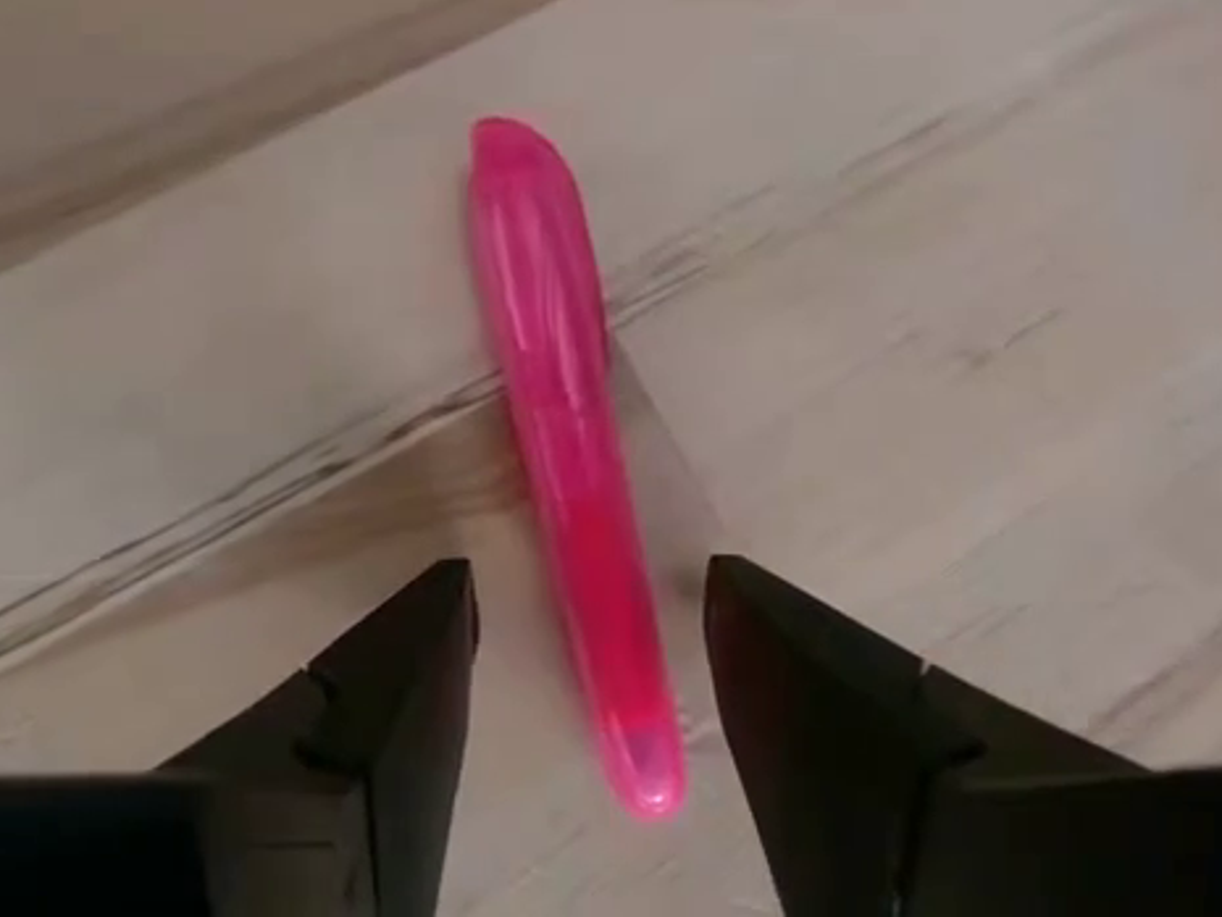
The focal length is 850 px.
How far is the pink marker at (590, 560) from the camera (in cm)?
10.5
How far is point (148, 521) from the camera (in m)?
0.101
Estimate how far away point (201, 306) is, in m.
0.103
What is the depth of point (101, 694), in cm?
9.9
